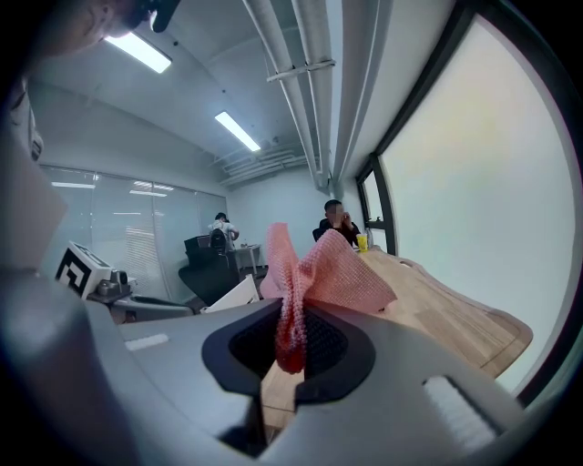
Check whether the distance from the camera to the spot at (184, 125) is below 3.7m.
Yep
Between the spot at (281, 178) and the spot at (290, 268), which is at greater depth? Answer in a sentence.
Comparing how far the spot at (281, 178) and the spot at (290, 268) are from the camera, the farther is the spot at (281, 178).
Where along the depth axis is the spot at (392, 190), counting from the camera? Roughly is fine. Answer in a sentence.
Seen from the camera, the spot at (392, 190) lies at a depth of 1.3m.
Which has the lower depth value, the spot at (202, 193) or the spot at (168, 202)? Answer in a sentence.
Of the spot at (202, 193) and the spot at (168, 202), nearest the camera position is the spot at (168, 202).
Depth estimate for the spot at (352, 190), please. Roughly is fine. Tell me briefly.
The spot at (352, 190) appears at a camera distance of 2.3m.
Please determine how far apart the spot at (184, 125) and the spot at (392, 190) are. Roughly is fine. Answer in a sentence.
The distance separating the spot at (184, 125) and the spot at (392, 190) is roughly 3.6m.
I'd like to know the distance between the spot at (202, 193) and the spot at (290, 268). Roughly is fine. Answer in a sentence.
The vector from the spot at (202, 193) to the spot at (290, 268) has a length of 3.8m.
